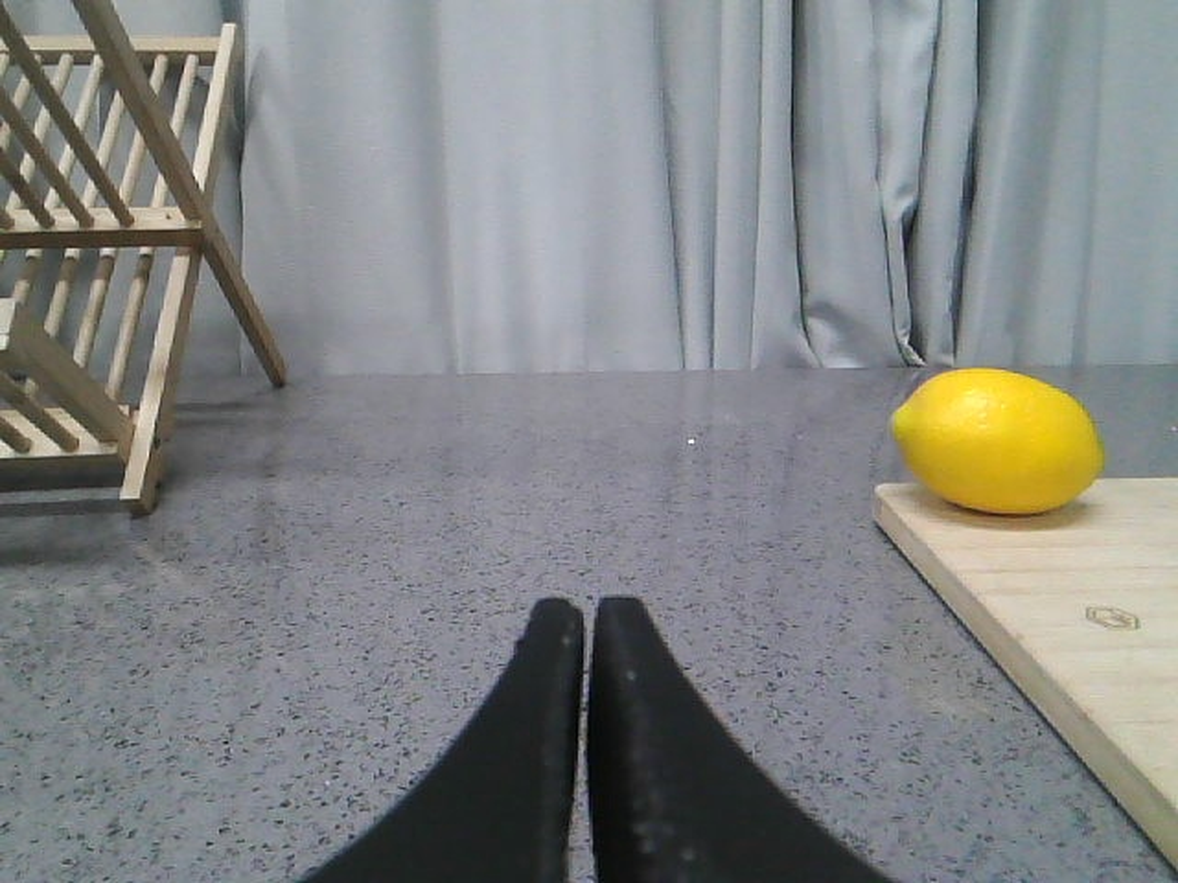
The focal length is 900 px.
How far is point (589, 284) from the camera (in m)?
0.755
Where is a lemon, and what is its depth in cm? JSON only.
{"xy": [996, 440], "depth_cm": 38.4}
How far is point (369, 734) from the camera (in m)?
0.294
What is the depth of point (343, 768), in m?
0.279
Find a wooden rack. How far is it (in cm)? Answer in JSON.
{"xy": [124, 96], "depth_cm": 45.8}
